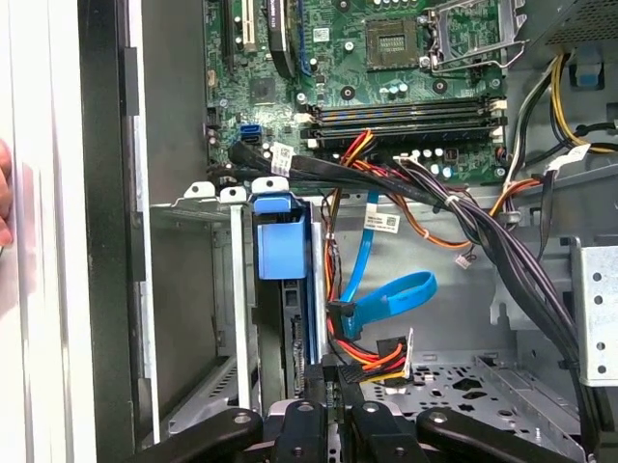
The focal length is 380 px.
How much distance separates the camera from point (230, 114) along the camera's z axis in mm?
324

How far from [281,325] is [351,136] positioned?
169mm

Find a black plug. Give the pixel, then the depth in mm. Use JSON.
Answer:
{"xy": [340, 314], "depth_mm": 230}

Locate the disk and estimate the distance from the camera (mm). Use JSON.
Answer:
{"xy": [281, 247], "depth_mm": 179}

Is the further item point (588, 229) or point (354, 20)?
point (354, 20)

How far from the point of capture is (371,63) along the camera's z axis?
31.4 centimetres

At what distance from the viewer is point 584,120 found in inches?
12.11

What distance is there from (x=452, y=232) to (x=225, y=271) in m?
0.195

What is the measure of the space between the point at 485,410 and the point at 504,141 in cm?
20.2

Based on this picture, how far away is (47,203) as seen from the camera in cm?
35.9

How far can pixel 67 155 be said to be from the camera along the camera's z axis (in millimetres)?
358

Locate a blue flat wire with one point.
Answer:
(386,299)

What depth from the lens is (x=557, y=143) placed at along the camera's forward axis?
30.8 centimetres

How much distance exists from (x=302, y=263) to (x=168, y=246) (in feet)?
0.344

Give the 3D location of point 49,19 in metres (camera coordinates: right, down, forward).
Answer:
(-0.244, -0.205, 0.360)

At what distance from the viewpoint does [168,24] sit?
0.241 m

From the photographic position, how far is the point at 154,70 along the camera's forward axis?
0.683ft

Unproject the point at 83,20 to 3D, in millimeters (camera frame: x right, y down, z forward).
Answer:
(-100, -97, 170)

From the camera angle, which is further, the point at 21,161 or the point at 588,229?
the point at 21,161

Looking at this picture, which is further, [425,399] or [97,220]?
[425,399]
